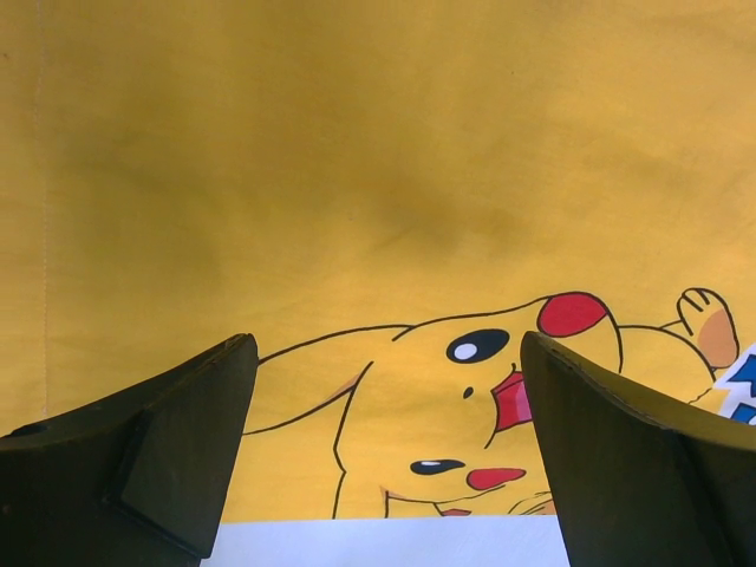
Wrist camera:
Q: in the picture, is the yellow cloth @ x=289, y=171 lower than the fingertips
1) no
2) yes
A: 1) no
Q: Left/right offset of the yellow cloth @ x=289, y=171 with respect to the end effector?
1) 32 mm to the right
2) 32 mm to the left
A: 2) 32 mm to the left
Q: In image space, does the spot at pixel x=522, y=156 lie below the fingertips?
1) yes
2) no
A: 2) no
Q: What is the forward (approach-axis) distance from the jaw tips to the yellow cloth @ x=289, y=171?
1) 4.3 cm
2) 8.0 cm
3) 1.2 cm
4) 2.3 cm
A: 1) 4.3 cm
